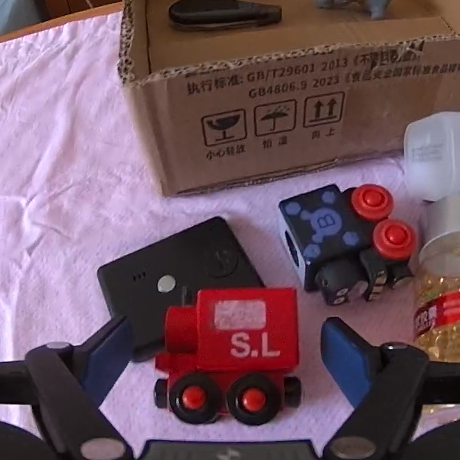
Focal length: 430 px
- On a mirror-reversed display of this view, which side of the dark cube toy at [342, 240] would the red toy train at [228, 359] show up on, left or right?
- right
- Measuring horizontal pixel position from the image's left edge, is the red toy train at [228, 359] farther from that edge than the dark cube toy at [342, 240]?
- no
- Scanning this photo from bottom to top, which of the red toy train at [228, 359] or the dark cube toy at [342, 240] do you reach last?
- the dark cube toy
